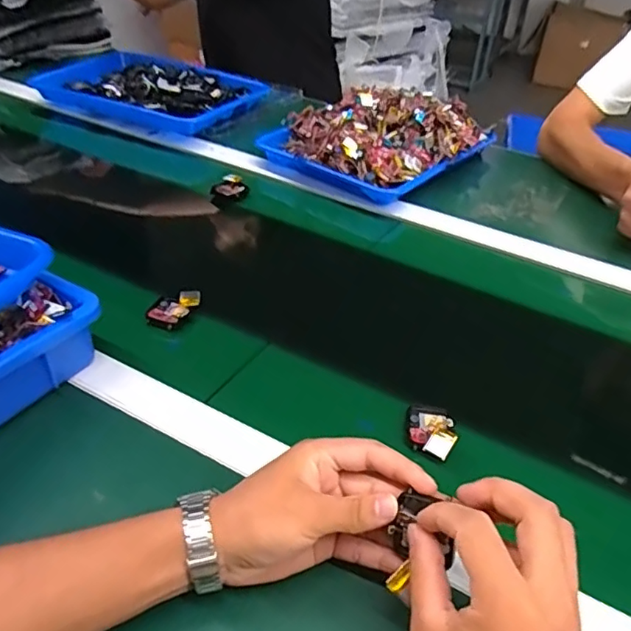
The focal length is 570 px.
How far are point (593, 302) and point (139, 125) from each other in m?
0.697

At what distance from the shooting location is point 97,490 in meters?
0.392

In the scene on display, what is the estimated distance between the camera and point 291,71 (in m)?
1.192

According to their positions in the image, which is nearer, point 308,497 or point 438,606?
point 438,606

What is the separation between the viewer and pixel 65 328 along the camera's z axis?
43.5 cm

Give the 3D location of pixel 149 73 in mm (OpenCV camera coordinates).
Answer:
(-258, -371, 942)

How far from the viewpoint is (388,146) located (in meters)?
0.794

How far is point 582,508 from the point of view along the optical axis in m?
0.428

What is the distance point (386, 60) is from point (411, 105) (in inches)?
33.97

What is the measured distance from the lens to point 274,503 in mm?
311

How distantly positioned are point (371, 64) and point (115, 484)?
1.439m

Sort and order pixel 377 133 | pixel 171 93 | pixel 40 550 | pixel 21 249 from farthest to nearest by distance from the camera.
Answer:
1. pixel 171 93
2. pixel 377 133
3. pixel 21 249
4. pixel 40 550

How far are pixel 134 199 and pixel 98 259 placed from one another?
46.7cm

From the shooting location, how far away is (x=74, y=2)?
1.142m

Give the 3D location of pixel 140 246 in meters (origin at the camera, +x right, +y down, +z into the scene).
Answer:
(-0.661, -0.251, 2.203)

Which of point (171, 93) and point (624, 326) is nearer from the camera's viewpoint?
point (624, 326)

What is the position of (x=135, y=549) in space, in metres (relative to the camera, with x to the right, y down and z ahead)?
(-0.100, 0.130, 0.303)

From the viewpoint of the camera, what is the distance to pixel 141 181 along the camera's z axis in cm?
167.2

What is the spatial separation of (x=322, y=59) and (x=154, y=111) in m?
0.444

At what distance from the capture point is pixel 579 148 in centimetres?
82.6

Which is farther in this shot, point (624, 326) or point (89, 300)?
point (624, 326)

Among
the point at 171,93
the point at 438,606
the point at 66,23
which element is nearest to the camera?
the point at 438,606

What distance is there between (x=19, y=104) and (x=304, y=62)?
1.748 ft
